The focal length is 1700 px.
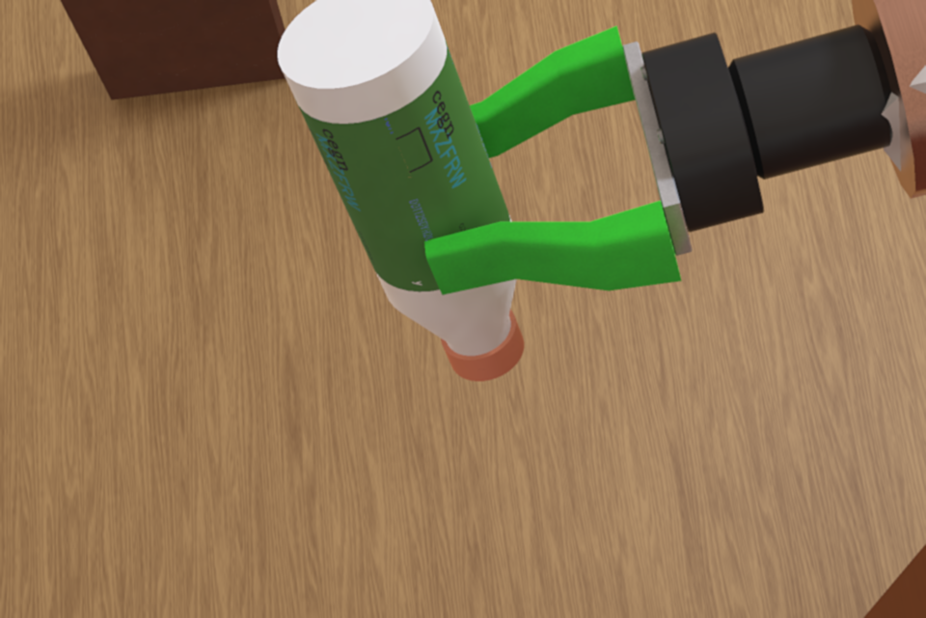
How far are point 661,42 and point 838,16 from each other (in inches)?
7.66

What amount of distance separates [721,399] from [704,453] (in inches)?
2.32

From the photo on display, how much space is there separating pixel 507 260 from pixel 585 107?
0.280ft

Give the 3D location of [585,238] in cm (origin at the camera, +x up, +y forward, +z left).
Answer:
(2.3, 55.6, -4.0)

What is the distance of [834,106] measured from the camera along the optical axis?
22.21 inches

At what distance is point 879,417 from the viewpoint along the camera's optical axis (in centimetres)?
168.0

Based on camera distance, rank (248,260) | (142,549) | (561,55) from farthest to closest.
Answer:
(248,260) → (142,549) → (561,55)

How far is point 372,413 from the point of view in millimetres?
1710

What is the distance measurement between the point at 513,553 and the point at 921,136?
45.05 inches

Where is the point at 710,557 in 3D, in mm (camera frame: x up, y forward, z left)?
(-239, 1639, -238)

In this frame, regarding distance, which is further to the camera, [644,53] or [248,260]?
[248,260]

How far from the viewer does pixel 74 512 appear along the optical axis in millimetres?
1690

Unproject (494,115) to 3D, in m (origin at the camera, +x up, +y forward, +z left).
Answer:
(0.070, 0.614, -0.011)

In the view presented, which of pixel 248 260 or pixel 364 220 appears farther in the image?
pixel 248 260

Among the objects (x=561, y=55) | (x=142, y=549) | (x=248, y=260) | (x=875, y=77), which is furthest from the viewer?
(x=248, y=260)

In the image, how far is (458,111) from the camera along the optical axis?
561 mm

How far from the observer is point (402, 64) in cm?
53.1

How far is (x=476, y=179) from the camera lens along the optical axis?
0.578 m

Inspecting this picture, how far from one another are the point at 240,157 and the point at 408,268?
4.134 ft

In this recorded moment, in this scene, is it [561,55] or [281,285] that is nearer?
[561,55]

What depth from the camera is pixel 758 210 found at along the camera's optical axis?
0.579m

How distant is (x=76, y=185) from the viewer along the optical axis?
182.2 centimetres

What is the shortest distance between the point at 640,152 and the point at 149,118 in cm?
53.3
